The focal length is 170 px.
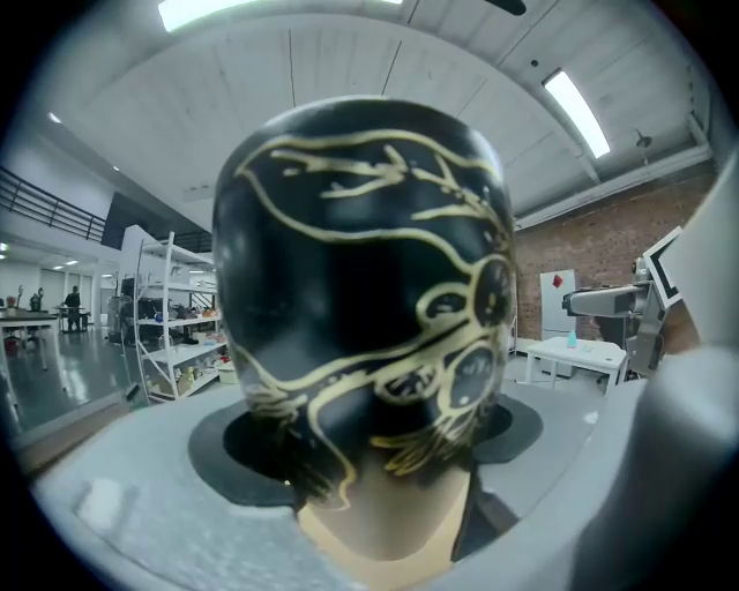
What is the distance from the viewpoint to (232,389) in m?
1.742
